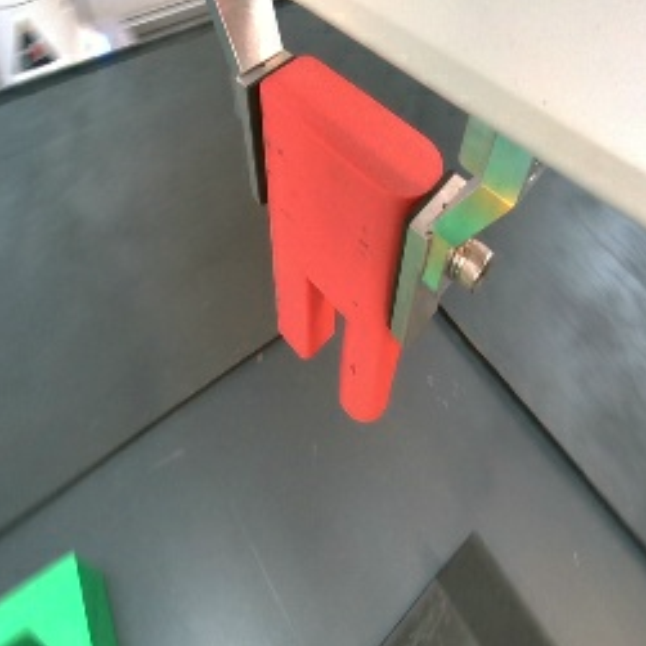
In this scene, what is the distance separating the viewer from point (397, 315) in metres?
0.13

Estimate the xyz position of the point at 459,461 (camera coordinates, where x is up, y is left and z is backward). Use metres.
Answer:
(-0.091, -0.118, -0.350)

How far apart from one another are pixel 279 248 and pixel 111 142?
0.22 m

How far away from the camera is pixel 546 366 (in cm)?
36.2

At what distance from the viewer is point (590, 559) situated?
0.32 metres

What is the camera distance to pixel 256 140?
0.14 metres

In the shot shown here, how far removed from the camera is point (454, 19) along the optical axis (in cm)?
7.0

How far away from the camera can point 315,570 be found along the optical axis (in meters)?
0.30

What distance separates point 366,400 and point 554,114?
0.13m

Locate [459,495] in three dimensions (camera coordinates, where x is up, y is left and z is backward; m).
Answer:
(-0.108, -0.114, -0.336)

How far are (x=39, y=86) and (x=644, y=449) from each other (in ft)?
1.66

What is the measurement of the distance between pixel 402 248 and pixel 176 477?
0.28 m

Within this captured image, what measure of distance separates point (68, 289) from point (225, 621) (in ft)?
0.71

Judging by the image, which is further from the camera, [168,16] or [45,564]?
[168,16]

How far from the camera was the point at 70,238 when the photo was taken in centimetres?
29.6

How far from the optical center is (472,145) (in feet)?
0.31

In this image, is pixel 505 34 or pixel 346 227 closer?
pixel 505 34

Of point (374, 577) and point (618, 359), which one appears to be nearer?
point (374, 577)

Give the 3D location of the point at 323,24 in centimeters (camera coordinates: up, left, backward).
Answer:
(21.4, 0.0, -38.0)

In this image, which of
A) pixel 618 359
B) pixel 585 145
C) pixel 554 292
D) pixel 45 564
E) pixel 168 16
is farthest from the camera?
pixel 168 16

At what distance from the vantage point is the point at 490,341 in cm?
38.8

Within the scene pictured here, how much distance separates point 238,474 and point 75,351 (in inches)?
5.74

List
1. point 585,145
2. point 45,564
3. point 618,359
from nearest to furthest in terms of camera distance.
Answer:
point 585,145
point 45,564
point 618,359
